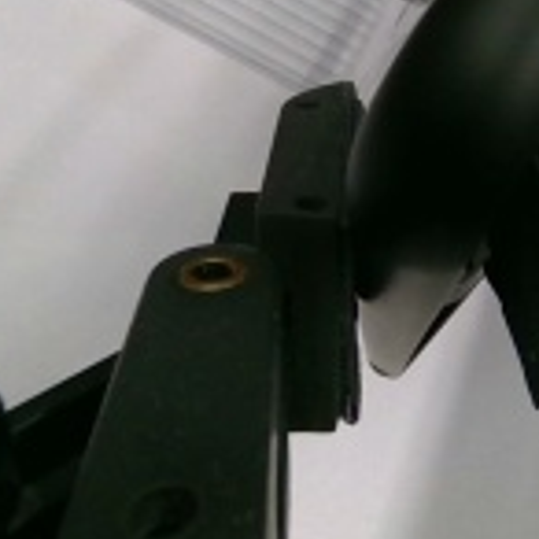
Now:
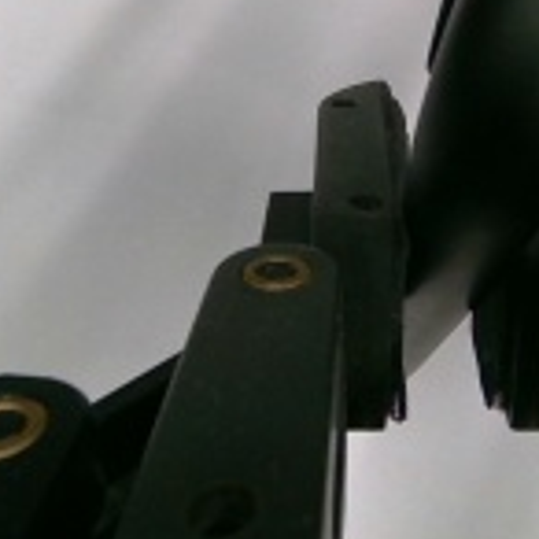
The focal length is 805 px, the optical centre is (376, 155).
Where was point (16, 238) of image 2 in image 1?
out of view
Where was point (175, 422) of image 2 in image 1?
on the gripper
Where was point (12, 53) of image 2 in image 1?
out of view
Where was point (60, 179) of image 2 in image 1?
out of view
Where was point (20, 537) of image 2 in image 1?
on the gripper
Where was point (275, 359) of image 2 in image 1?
on the gripper
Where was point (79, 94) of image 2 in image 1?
out of view
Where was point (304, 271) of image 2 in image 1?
on the gripper
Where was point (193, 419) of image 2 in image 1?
on the gripper
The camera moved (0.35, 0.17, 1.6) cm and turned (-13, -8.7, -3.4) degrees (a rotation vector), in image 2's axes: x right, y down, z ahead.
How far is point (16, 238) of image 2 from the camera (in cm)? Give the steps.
Match in image 1: out of view, so can't triangulate
Depth ~ 22.8 cm
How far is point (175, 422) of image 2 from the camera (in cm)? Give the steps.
Match in image 1: it moves with the camera, so can't triangulate
Depth ~ 5.8 cm
